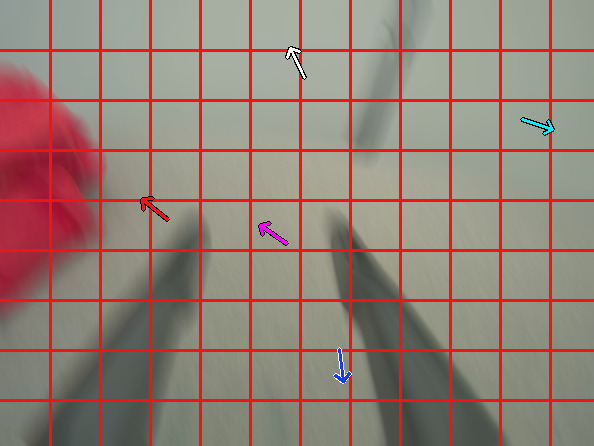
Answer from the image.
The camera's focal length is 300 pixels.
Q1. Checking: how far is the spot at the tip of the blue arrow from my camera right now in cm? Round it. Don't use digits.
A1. eighteen centimetres

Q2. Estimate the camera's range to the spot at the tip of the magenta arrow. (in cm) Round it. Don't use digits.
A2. twenty-six centimetres

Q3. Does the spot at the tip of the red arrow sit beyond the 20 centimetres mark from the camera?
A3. yes

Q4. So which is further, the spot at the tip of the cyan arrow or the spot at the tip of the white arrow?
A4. the spot at the tip of the cyan arrow

